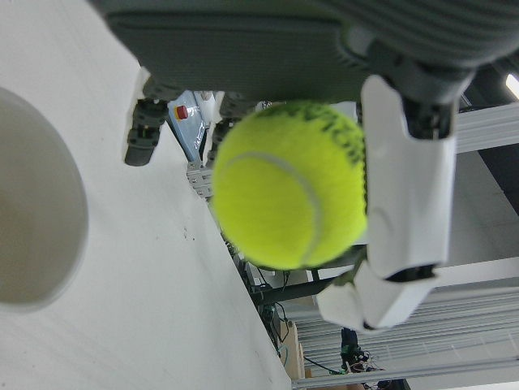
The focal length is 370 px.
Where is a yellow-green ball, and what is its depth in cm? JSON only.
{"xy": [289, 203], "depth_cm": 10.9}
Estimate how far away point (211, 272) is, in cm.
71.5
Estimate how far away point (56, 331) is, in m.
0.294
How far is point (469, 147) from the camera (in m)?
0.609
